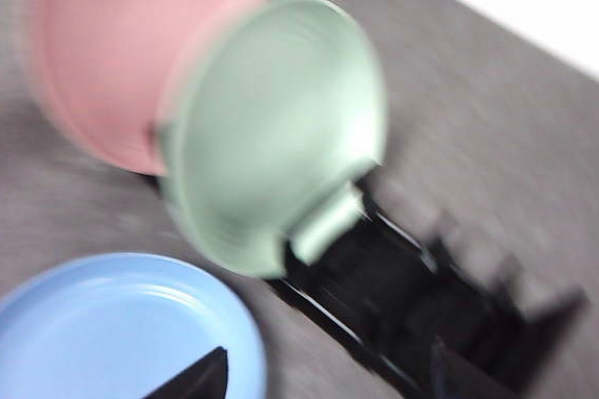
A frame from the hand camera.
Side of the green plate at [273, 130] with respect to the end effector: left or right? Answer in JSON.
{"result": "left"}
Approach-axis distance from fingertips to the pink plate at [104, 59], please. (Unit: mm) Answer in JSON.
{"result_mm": 289}
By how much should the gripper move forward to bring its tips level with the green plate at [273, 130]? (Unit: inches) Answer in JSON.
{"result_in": 9.9}
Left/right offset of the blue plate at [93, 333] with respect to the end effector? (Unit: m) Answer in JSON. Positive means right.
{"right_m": -0.175}
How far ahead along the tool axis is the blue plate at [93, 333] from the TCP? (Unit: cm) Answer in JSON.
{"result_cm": 19.8}
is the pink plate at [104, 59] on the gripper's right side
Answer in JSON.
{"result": false}
